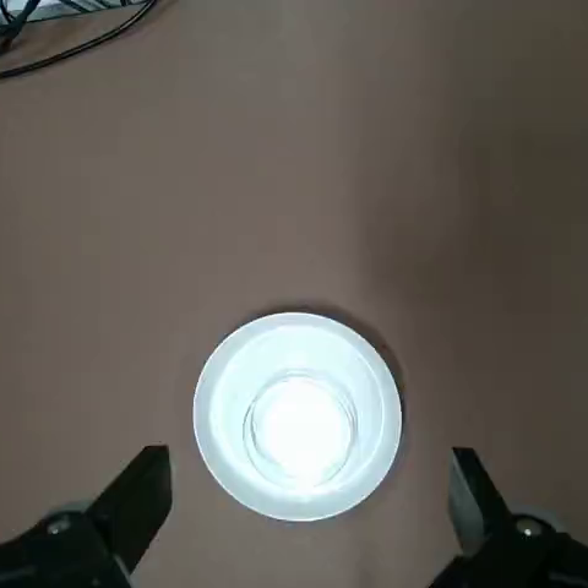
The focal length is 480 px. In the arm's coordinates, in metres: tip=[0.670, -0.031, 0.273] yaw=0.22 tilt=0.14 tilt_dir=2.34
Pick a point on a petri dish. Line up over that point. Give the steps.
Petri dish: pixel (298, 409)
Spot straight below the gripper: (355, 355)
Gap right in the picture ≈ -0.052 m
Gap up in the picture ≈ -0.050 m
Picture right, in the arm's axes = (cos(yaw), sin(yaw)) = (cos(0.22), sin(0.22)) = (0.976, 0.218)
Picture up, in the arm's axes = (-sin(yaw), cos(yaw)) = (-0.218, 0.976)
Move = gap right × picture right + gap up × picture up = -0.052 × (0.976, 0.218) + (-0.050) × (-0.218, 0.976) = (-0.040, -0.060) m
Goal = tip + move = (0.670, -0.031) + (-0.040, -0.060) = (0.630, -0.091) m
Distance to move = √((-0.040)² + (-0.060)²) = 0.072 m
Already lined up (within 0.02 m)? 0.072 ≥ 0.02, so no
